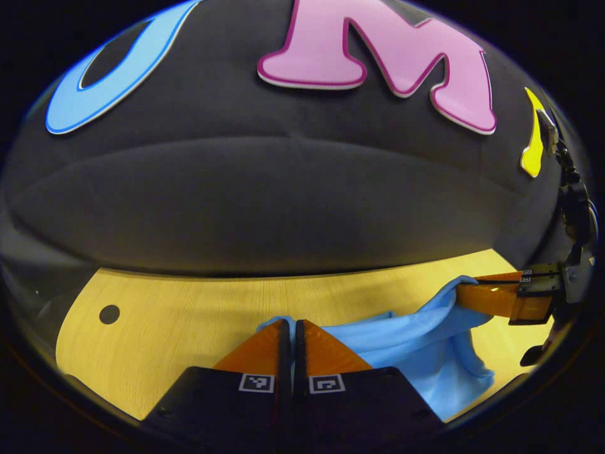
can see the wooden table:
Yes.
viewer distance to the surface at 134,171 (m):
0.166
